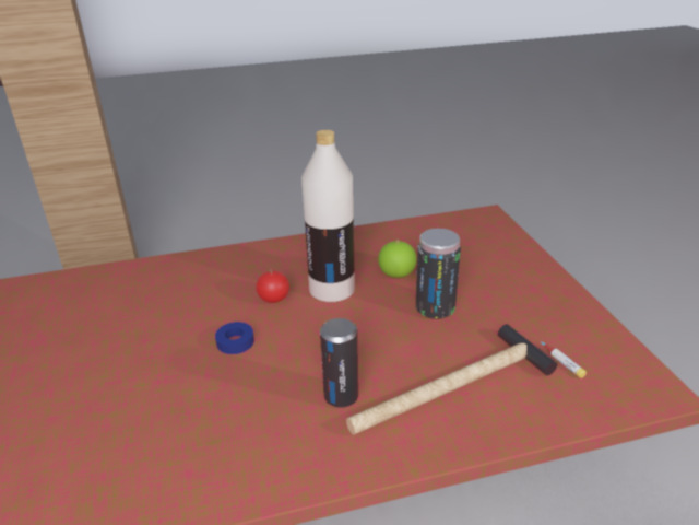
For the bottle at pixel [329, 222] and point [28, 69], whose distance to the camera is larger? Answer: Point [28, 69].
Does the can at pixel [340, 362] appear closer to the camera than point [612, 448] in this picture? (Y/N) Answer: Y.
Tell me if point [222, 339] is farther away than point [439, 429]. (Y/N) Answer: Y.
What's the distance from my viewpoint to the marker at pixel [566, 361], in inches? Answer: 38.2 inches.
